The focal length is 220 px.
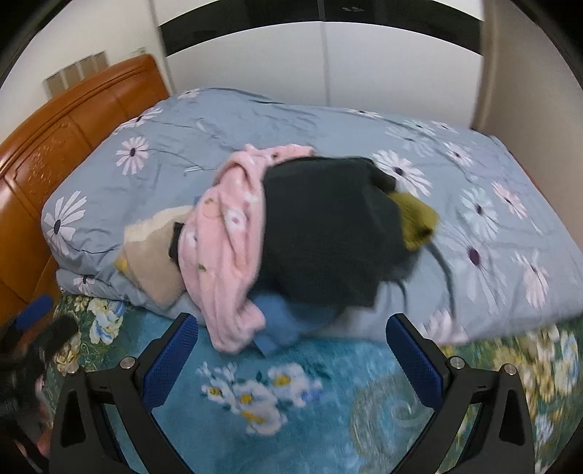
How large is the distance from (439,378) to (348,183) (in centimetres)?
27.9

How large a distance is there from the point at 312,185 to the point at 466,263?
336mm

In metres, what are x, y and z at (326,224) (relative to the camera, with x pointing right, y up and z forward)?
(0.045, 0.034, 0.285)

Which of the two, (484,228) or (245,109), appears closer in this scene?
(484,228)

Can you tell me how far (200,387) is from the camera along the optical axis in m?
0.33

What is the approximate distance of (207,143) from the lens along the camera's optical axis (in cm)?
67.3

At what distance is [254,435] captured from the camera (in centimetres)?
27.1

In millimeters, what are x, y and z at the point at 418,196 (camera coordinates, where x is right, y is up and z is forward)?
(326, 138, 498)

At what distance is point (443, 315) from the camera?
31.1 cm

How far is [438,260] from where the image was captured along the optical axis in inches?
14.25

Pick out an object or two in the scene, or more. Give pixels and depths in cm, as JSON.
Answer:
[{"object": "dark green-black garment", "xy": [328, 233], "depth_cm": 28.2}, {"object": "pink fleece garment", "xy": [222, 248], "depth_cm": 28.7}]

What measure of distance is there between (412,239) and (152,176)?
69.9 centimetres

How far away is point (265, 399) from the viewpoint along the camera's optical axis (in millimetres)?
311

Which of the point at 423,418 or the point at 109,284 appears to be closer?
the point at 423,418

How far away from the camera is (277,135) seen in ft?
2.44

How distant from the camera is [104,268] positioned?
41.6cm

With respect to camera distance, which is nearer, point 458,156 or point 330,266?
point 330,266

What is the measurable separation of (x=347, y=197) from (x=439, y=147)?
67.9 cm
